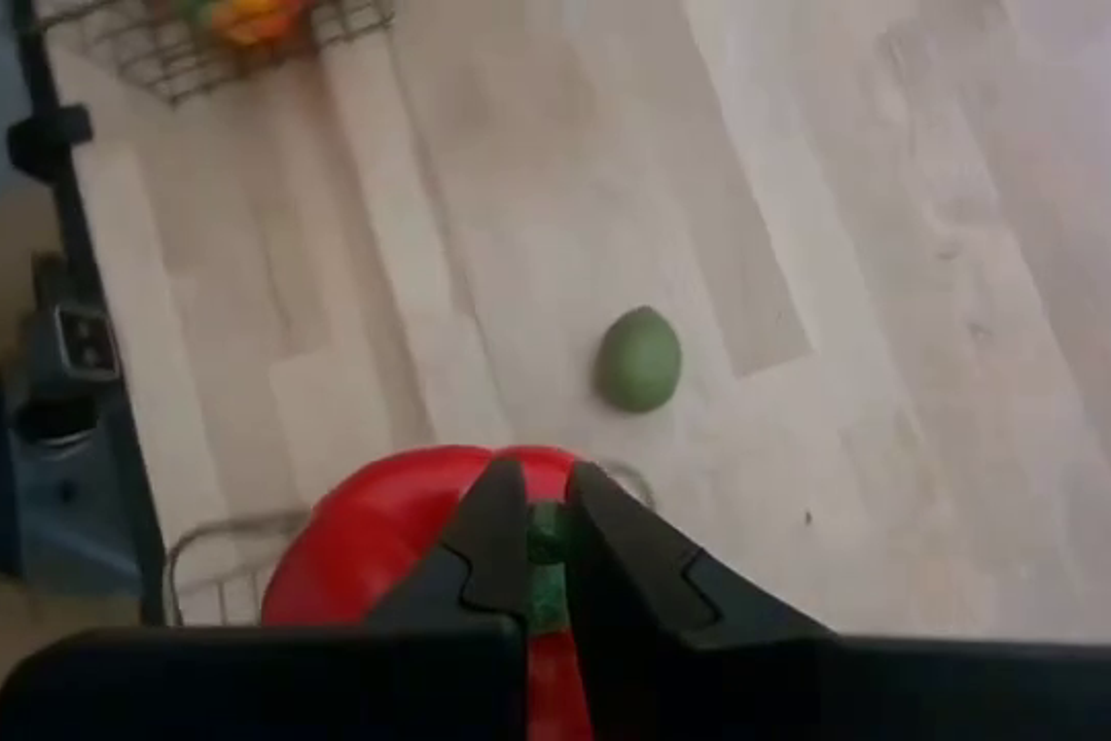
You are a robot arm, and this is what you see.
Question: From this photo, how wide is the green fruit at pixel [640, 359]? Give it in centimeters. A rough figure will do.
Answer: 5 centimeters

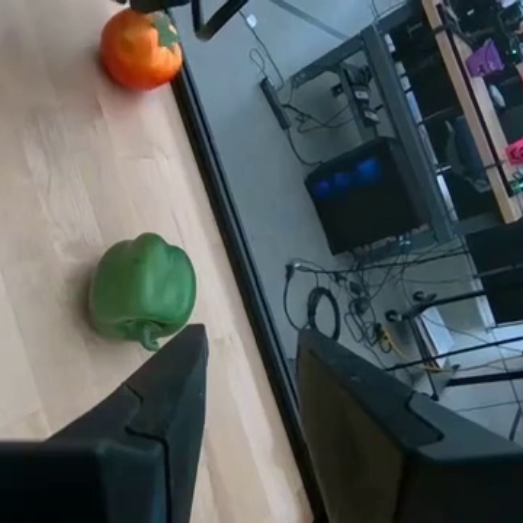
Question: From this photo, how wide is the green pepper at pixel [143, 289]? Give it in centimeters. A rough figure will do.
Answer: 8 centimeters

